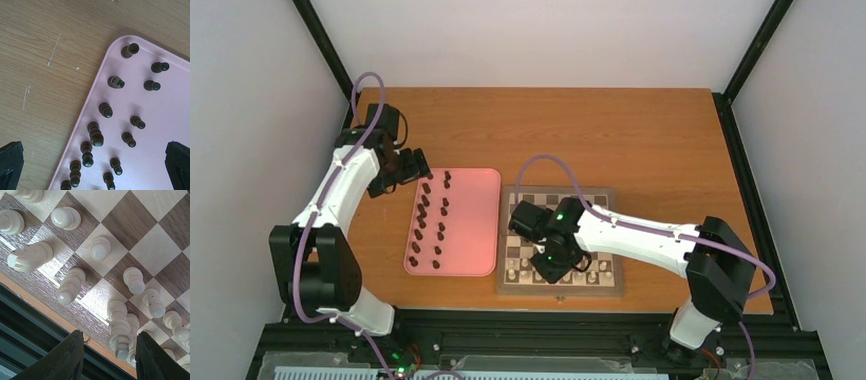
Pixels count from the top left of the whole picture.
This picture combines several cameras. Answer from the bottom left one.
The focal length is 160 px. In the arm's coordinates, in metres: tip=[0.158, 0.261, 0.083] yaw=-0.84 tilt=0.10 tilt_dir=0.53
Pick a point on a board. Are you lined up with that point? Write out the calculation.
Board: pixel (157, 249)
Where the gripper would land: (111, 336)
Error right in the image ≈ 0.036 m
Error up in the image ≈ 0.049 m
Image right, in the arm's axes = (cos(yaw), sin(yaw)) = (cos(-0.84), sin(-0.84)) = (0.667, -0.745)
Image up, in the arm's axes = (-sin(yaw), cos(yaw)) = (0.745, 0.667)
Move = error right × image right + error up × image up = 0.036 × (0.667, -0.745) + 0.049 × (0.745, 0.667) = (0.061, 0.006) m
New position = tip + move = (0.158, 0.261) + (0.061, 0.006) = (0.219, 0.267) m
Length of the move = √(0.061² + 0.006²) = 0.061 m
Lined up (within 0.02 m)? 0.061 ≥ 0.02, so no
